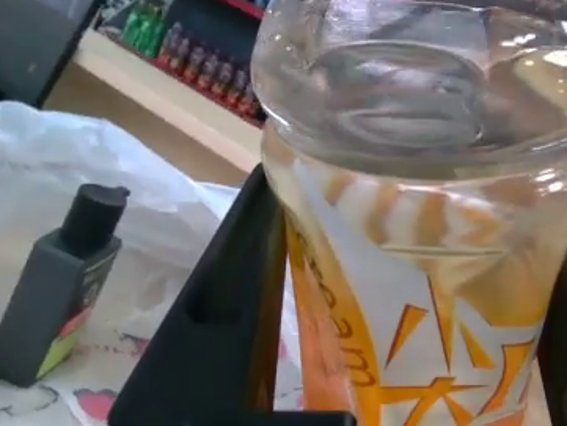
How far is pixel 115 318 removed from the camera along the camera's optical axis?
0.431 meters

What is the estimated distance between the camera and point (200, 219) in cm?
36.1

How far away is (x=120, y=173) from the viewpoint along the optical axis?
371 millimetres

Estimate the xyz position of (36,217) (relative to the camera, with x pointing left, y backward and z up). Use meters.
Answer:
(0.166, -0.387, -0.003)

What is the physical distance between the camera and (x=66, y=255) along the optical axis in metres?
0.317

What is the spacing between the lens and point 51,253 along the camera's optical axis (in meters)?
0.317

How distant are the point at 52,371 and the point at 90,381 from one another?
0.078ft

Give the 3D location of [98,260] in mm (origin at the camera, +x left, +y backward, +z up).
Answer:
(109, -336, -28)

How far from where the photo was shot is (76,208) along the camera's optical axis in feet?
1.052

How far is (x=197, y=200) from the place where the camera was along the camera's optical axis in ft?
1.177

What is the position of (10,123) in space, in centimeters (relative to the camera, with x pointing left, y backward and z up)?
(16.8, -35.3, 5.7)

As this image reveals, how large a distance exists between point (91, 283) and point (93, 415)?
81mm

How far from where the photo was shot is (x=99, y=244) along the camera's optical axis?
335 millimetres

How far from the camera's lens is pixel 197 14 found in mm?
2250
